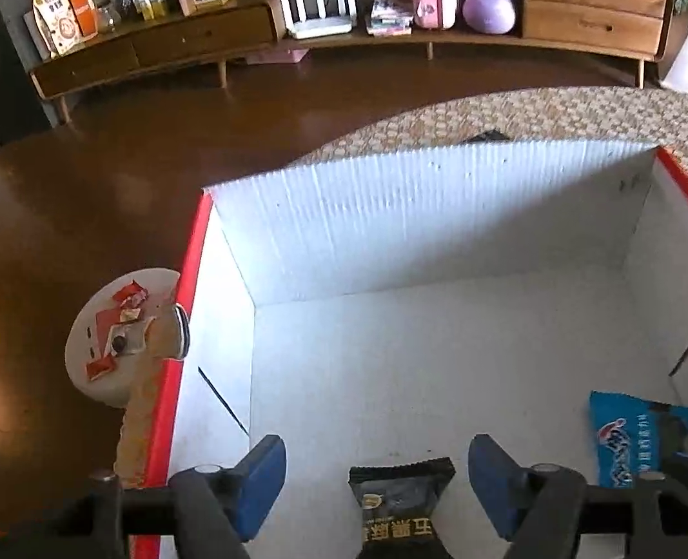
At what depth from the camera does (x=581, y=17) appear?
1.291 meters

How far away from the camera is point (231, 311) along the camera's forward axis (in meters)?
0.282

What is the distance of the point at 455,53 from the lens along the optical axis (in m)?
1.682

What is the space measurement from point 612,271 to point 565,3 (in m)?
1.413

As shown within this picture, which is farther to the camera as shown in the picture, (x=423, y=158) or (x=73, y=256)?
(x=73, y=256)

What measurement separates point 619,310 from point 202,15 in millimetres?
1715

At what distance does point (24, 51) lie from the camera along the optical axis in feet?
5.342

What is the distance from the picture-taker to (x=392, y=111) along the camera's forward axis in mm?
1475

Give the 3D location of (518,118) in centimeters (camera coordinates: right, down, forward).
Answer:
(18.0, -17.4, 46.8)

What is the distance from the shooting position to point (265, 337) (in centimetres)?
32.1

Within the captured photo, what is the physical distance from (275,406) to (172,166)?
137.7 cm

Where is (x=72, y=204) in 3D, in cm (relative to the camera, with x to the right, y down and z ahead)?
(-93.9, -27.8, 147.4)

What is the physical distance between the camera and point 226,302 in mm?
273

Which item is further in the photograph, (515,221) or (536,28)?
(536,28)

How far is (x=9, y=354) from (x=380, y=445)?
1.263 meters

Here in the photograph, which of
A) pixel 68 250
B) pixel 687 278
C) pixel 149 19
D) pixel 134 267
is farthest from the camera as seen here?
pixel 149 19

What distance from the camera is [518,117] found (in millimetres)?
470

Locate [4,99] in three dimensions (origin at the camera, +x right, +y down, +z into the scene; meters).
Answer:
(-1.650, -0.916, 1.801)

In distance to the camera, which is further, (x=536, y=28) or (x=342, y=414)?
(x=536, y=28)

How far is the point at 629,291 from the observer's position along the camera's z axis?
300mm

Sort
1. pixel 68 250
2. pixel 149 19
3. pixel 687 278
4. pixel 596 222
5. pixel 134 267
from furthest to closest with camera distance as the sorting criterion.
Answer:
pixel 149 19 > pixel 68 250 > pixel 134 267 > pixel 596 222 > pixel 687 278

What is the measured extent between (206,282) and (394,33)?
1.529m

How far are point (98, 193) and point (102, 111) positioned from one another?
68.5cm
